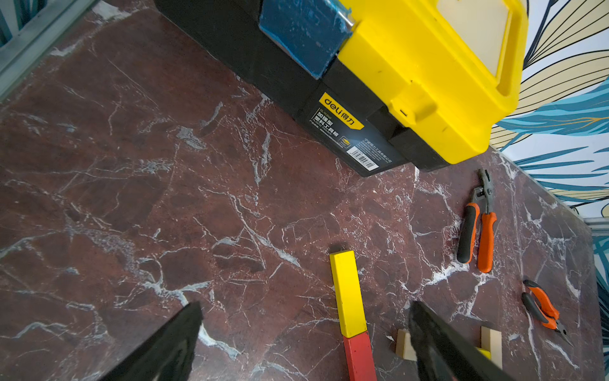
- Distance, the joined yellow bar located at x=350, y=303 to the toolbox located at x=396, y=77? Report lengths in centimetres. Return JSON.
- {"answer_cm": 23.1}
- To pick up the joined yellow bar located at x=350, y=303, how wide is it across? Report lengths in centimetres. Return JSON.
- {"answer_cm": 3.3}
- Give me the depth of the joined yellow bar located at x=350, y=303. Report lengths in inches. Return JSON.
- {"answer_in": 10.2}
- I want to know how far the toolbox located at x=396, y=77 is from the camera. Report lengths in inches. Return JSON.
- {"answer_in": 6.2}
